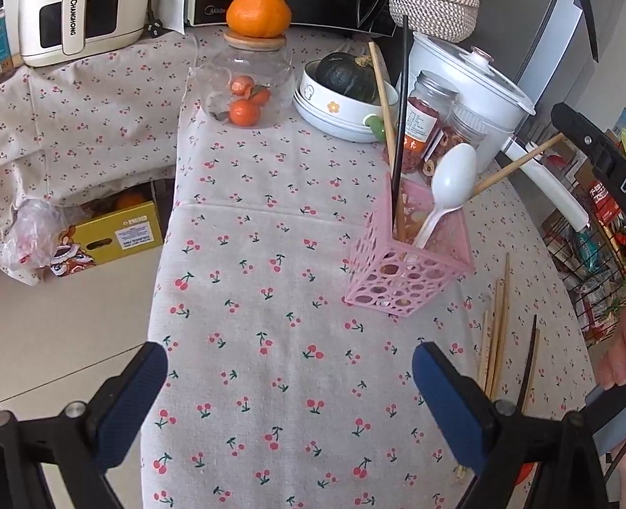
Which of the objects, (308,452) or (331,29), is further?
(331,29)

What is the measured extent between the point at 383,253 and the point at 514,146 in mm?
390

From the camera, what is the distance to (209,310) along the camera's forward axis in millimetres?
235

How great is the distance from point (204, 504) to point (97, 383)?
0.412m

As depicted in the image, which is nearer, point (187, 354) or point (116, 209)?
point (187, 354)

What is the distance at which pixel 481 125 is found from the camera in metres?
0.336

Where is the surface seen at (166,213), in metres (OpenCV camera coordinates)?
(-0.304, -0.087, 0.572)

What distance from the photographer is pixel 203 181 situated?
306 millimetres

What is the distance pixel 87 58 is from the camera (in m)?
0.288

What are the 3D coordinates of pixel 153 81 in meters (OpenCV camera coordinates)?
(-0.262, -0.297, 0.392)

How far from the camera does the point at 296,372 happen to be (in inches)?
8.81

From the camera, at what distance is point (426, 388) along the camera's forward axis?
0.314ft

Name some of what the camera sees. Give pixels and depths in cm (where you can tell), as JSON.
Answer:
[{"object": "pink basket", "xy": [409, 267], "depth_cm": 21.5}, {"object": "counter", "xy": [253, 296], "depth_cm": 25.3}, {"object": "black chopstick", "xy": [401, 116], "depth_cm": 20.0}, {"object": "white spoon", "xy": [446, 194]}, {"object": "glass jars", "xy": [424, 126]}]

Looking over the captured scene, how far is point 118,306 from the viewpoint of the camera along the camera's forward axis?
19.53 inches

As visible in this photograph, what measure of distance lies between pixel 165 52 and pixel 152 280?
1.427 ft

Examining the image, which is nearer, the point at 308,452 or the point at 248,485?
the point at 248,485

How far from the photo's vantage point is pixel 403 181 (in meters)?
0.235

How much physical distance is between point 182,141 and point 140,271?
0.302 m
